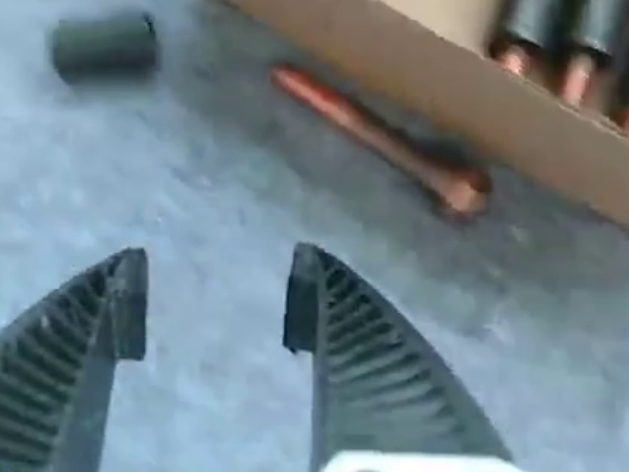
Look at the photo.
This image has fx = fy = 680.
For this image, determine the depth of the short dark sleeve near column 105, row 46. In m, please. -> Approx. 0.234 metres.
How far does the short dark sleeve near column 105, row 46 extend at its longest, in m? -> Approx. 0.038 metres.
how wide would u say the short dark sleeve near column 105, row 46 is
In m, please. -> Approx. 0.022 metres.
Now find how far the copper-coloured bolt near column 380, row 142 is from the short dark sleeve near column 105, row 46. In m, please. -> Approx. 0.098 metres.
